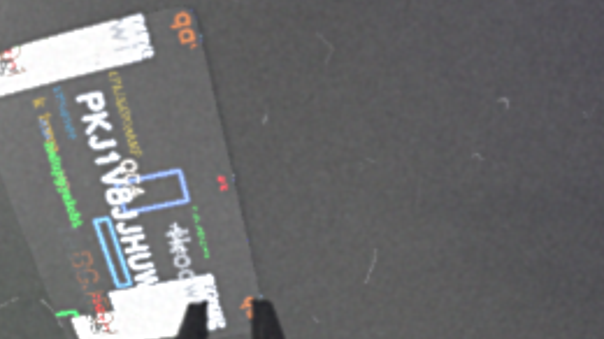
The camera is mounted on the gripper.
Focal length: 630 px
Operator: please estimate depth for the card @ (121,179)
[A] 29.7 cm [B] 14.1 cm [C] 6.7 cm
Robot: [B]
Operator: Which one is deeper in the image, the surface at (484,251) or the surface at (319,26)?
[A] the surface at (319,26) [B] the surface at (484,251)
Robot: [B]
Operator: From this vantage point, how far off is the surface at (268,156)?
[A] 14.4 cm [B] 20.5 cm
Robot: [A]
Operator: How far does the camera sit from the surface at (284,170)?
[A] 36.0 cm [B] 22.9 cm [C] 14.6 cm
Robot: [C]
